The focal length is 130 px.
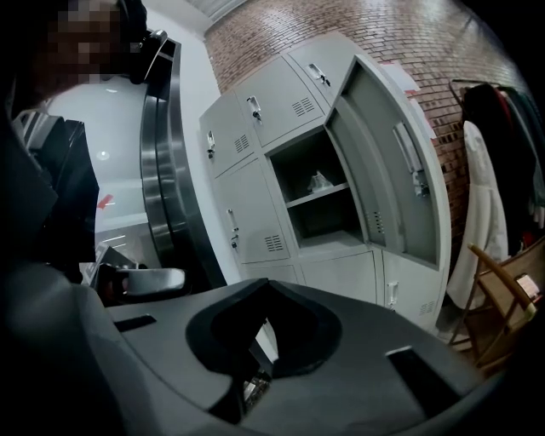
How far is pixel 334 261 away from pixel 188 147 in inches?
34.98

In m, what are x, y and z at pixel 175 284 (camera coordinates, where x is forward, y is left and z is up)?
(0.109, 0.102, -0.073)

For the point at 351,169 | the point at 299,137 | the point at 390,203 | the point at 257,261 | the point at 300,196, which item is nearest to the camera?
the point at 390,203

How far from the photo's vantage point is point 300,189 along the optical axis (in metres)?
0.841

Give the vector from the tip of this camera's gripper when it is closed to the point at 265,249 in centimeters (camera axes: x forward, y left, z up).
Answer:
(44.0, 2.1, -9.2)

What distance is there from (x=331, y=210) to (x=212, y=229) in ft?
2.334

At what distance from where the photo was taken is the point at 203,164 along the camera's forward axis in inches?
25.64

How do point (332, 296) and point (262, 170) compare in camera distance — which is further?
point (262, 170)

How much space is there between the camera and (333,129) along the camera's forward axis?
350 mm

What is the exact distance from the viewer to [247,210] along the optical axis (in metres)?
0.557

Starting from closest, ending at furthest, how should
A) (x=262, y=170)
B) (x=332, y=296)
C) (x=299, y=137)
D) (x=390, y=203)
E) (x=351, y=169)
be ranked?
1. (x=332, y=296)
2. (x=390, y=203)
3. (x=351, y=169)
4. (x=299, y=137)
5. (x=262, y=170)

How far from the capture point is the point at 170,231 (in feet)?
1.925

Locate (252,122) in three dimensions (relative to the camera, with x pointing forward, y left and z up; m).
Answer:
(0.481, 0.083, 0.409)

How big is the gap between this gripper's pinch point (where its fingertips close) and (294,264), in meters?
0.425

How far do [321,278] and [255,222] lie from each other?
34.9 cm

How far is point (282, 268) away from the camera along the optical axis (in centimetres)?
52.3

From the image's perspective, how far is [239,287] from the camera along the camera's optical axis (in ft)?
0.286

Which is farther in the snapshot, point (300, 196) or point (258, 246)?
point (300, 196)

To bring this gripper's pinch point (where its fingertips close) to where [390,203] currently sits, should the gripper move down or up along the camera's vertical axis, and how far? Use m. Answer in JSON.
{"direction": "up", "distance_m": 0.081}

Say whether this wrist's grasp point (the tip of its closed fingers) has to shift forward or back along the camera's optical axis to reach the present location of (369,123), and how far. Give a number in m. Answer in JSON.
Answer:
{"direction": "forward", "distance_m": 0.099}

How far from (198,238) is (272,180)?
39.6cm

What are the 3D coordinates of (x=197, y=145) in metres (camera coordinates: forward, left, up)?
(0.652, 0.442, 0.429)

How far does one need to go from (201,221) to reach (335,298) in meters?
0.599

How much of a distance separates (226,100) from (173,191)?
54.1 centimetres

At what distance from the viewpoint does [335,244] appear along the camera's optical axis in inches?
18.70

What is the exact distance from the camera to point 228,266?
62.7cm

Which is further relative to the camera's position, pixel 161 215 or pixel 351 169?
pixel 161 215
